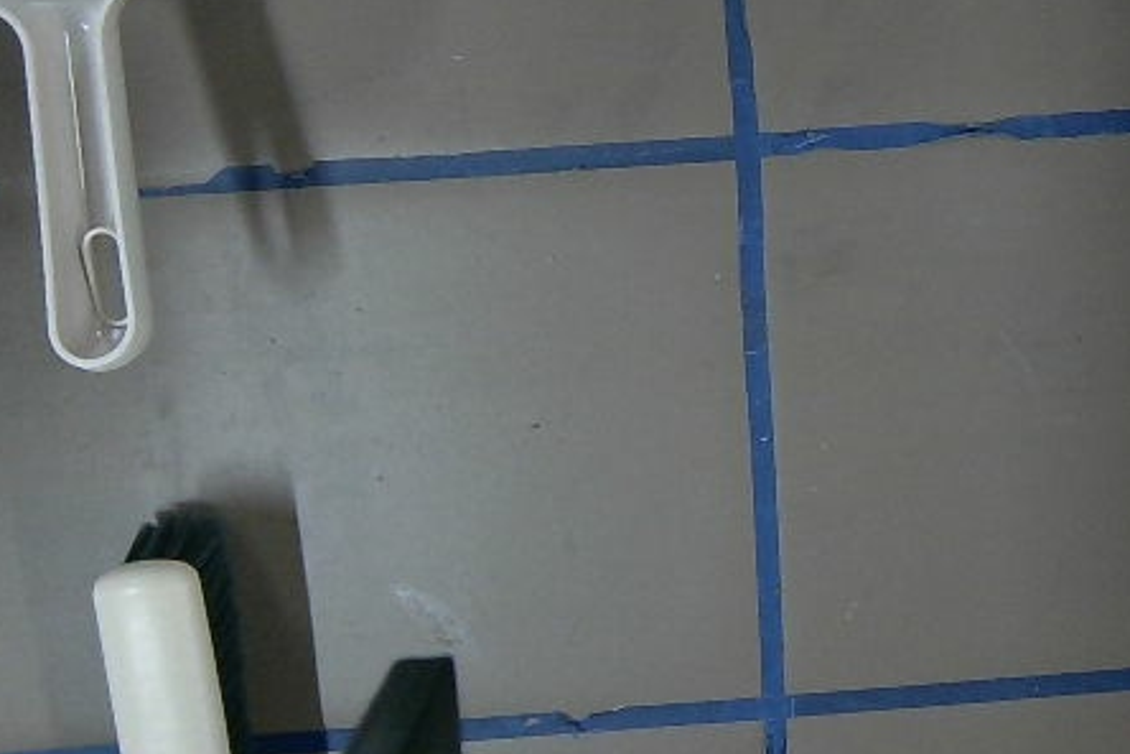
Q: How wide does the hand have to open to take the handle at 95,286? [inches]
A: 1.3
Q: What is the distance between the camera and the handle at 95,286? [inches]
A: 15.7
